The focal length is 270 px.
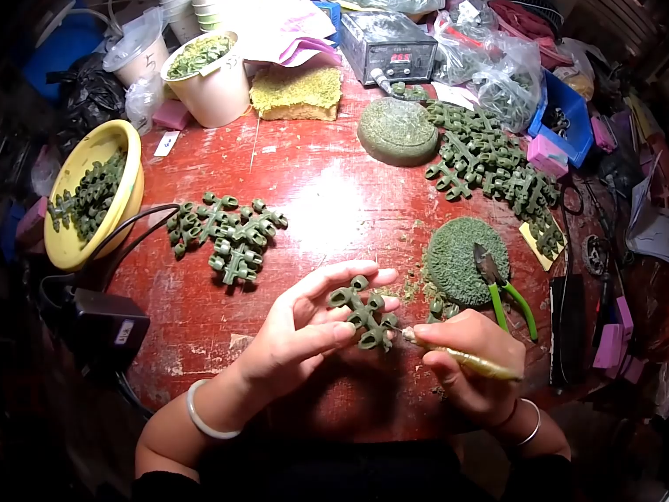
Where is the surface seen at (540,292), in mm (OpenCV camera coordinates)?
(283, 56, 291)

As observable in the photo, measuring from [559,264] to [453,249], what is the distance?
0.203 metres

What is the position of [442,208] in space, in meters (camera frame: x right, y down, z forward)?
(0.136, -0.054, 0.321)

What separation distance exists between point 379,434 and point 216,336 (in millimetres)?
221

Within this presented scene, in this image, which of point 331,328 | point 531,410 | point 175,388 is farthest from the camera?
point 175,388

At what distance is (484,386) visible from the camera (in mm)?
163

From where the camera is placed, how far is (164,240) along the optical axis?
0.317 metres

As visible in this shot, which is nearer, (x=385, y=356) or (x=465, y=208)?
(x=385, y=356)

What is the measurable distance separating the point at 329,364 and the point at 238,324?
113 millimetres

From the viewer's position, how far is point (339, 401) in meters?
0.268

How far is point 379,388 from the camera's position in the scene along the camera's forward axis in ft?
0.888

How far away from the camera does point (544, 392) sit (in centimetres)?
25.1

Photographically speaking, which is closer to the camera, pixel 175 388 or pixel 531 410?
pixel 531 410

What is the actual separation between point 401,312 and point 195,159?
351 mm

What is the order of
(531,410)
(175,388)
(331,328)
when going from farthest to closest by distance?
(175,388)
(531,410)
(331,328)

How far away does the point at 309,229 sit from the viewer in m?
0.317

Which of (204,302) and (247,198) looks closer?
(204,302)

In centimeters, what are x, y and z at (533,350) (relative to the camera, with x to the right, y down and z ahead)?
(26.6, 13.3, 27.3)

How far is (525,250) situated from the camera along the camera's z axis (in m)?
0.306

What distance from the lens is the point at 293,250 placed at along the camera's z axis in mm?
311

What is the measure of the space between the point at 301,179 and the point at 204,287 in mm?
180

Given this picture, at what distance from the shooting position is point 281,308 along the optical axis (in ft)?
0.709

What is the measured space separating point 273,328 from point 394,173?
24.2cm
